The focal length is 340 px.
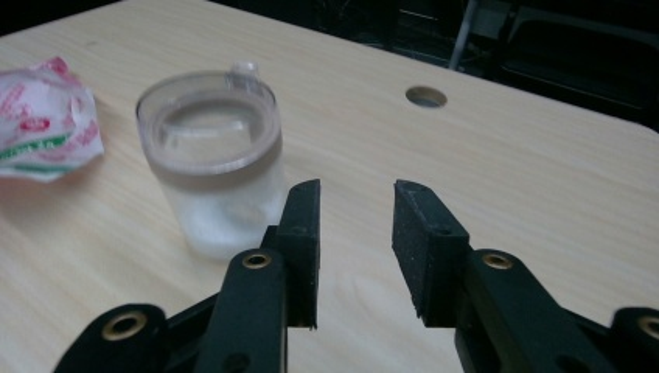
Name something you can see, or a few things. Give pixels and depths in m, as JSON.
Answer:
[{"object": "cup", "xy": [215, 156], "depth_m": 0.178}]

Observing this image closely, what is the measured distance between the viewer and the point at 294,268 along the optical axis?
0.245 ft

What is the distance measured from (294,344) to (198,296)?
71 mm

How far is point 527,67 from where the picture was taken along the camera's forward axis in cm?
94.2

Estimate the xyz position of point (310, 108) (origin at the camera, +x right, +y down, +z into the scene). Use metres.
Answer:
(-0.021, -0.087, 0.377)

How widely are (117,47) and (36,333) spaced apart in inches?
15.71

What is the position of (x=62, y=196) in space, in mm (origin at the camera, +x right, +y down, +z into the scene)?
(-218, 9, 274)

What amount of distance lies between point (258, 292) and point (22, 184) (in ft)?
1.087

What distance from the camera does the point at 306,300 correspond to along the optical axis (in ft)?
0.250

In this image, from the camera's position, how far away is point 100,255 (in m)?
0.237

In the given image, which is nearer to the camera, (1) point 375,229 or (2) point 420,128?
(1) point 375,229

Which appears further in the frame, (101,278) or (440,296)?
(101,278)

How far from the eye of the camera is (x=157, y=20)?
0.527m

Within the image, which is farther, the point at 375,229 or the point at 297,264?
the point at 375,229

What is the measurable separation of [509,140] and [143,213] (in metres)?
0.351

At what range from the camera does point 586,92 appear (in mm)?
864

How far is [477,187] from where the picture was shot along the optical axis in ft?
0.989

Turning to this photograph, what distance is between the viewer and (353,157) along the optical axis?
0.321 m
